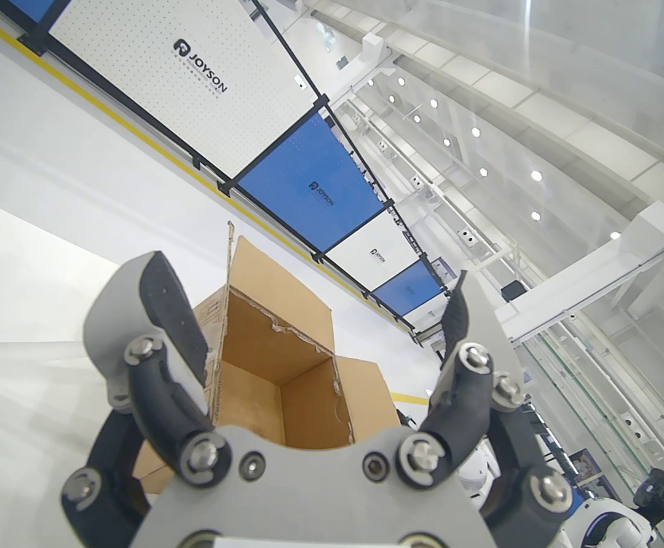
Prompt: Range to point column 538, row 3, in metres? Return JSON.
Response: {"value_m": 6.111}

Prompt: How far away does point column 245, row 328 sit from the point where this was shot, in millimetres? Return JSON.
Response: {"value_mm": 522}

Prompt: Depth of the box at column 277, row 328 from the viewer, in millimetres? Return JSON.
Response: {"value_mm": 531}

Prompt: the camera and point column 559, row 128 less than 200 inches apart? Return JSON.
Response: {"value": false}

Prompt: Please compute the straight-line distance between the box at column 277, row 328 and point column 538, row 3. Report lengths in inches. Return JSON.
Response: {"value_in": 382.3}

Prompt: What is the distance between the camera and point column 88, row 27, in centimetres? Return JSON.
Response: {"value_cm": 143.6}

